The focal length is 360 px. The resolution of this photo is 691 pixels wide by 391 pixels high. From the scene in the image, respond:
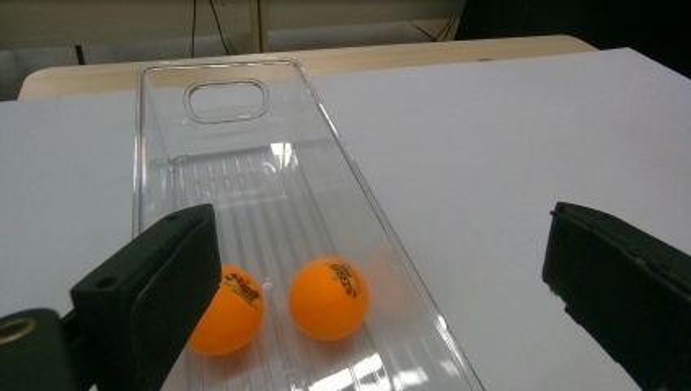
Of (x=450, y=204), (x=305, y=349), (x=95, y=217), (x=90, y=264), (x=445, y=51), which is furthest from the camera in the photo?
(x=445, y=51)

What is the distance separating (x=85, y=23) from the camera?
1125mm

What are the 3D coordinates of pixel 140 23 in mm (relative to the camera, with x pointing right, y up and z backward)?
(-687, 578, -1177)

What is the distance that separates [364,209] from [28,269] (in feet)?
0.633

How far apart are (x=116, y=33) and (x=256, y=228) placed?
51.15 inches

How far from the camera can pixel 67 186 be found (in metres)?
0.240

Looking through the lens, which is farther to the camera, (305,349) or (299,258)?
(299,258)

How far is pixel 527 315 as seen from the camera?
213mm

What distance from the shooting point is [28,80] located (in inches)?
13.78

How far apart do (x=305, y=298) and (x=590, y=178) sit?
287 millimetres

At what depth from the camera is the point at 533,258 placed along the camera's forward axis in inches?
9.60

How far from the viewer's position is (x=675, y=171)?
33.5 centimetres

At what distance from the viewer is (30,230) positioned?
0.215 metres

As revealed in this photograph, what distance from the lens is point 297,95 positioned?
0.250 metres

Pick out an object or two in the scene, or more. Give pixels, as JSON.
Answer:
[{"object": "clear tray", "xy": [245, 171]}]

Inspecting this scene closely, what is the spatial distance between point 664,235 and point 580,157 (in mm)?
94

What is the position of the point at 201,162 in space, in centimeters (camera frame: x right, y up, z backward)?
(-11.0, 2.6, -26.9)

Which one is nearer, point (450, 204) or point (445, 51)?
point (450, 204)
